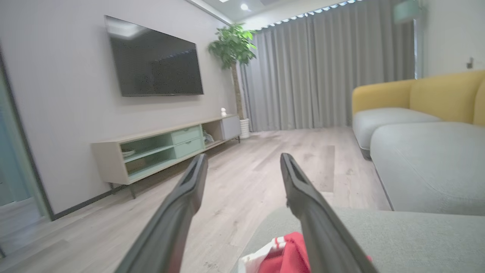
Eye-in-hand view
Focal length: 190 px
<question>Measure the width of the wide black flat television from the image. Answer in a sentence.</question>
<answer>In reality, the wide black flat television is 0.72 meters wide.</answer>
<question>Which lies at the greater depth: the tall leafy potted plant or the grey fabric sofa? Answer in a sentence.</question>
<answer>Between the tall leafy potted plant and the grey fabric sofa, the one lying at greater depth is the tall leafy potted plant.</answer>
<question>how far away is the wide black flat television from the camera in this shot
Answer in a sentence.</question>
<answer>The wide black flat television lies at roughly 2.01 meters from the camera.</answer>
